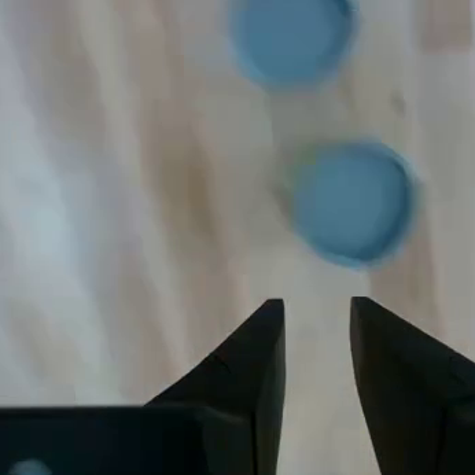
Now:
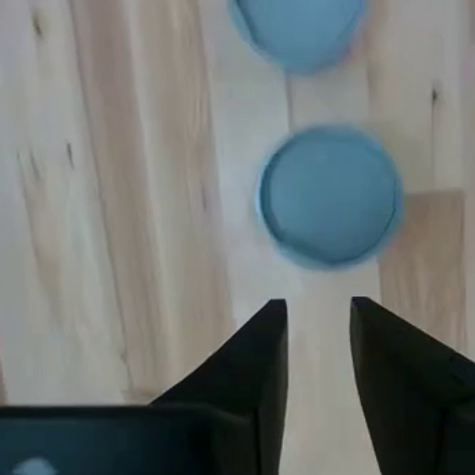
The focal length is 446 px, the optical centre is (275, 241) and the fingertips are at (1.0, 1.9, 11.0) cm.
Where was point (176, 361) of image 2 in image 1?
[181, 355]
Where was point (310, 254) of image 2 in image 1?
[335, 252]
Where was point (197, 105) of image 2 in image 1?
[182, 124]
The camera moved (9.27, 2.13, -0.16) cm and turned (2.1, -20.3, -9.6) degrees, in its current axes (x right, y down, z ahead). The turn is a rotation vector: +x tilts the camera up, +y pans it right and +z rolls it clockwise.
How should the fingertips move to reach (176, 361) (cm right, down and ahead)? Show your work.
In image 1: (181, 355)
Lens distortion: small
Without the rotation = (181, 355) rotated by (-2.1, 20.3, 9.6) degrees = (321, 366)
Disparity in x = 321 - 176 = 145 px
Pixels from centre = 321 - 275 = 46 px
Depth = (focal length * move right - pixels from centre * move ahead) / disparity = (446 * 9.27 - 46 * (-0.16)) / 145 = (4134.42 - (-7.36)) / 145 = 4141.78 / 145 = 28.6 cm
Right of the camera = (x - centre x) * depth / focal length = (176 - 275) * 28.6 / 446 = -6.3 cm
Down from the camera = (y - centre y) * depth / focal length = (361 - 241) * 28.6 / 446 = 7.7 cm
Offset = (right, down, depth) - fingertips = (-6.3, 7.7, 28.6) - (1.0, 1.9, 11.0) = (-7.3, 5.8, 17.6) cm
Between the fingers? no
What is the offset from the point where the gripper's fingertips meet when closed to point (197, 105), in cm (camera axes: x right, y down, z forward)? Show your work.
In image 1: (182, 124)
Lens distortion: small
Without the rotation = (182, 124) rotated by (-2.1, 20.3, 9.6) degrees = (361, 141)
Disparity in x = 361 - 197 = 164 px
Pixels from centre = 361 - 275 = 86 px
Depth = (focal length * move right - pixels from centre * move ahead) / disparity = (446 * 9.27 - 86 * (-0.16)) / 164 = (4134.42 - (-13.76)) / 164 = 4148.18 / 164 = 25.3 cm
Right of the camera = (x - centre x) * depth / focal length = (197 - 275) * 25.3 / 446 = -4.4 cm
Down from the camera = (y - centre y) * depth / focal length = (105 - 241) * 25.3 / 446 = -7.7 cm
Offset = (right, down, depth) - fingertips = (-4.4, -7.7, 25.3) - (1.0, 1.9, 11.0) = (-5.4, -9.6, 14.3) cm
Between the fingers? no
